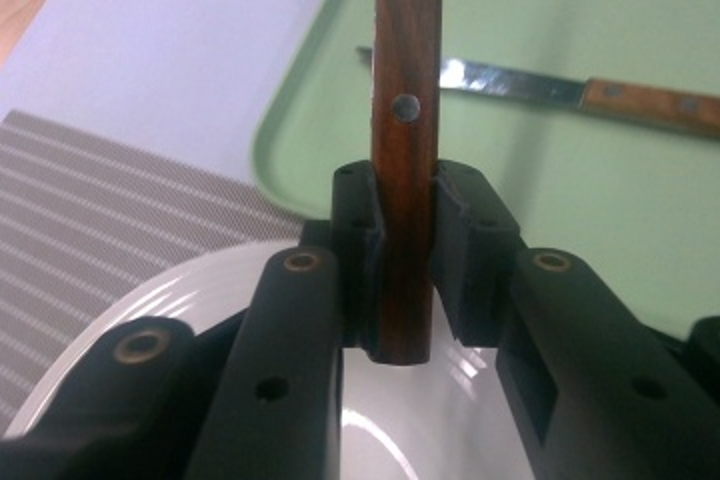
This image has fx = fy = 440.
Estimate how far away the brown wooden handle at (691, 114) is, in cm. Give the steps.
Real span ~ 1.4 cm
Opposite edges: (689, 130), (695, 94)
Span in the image = sqrt((695 - 689)**2 + (130 - 94)**2) = 36 px
Distance = focal length * real span / span in the image = 440 * 1.4 / 36 = 17.1 cm
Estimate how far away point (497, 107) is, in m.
0.193
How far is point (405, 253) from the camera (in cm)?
9.9
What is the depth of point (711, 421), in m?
0.049
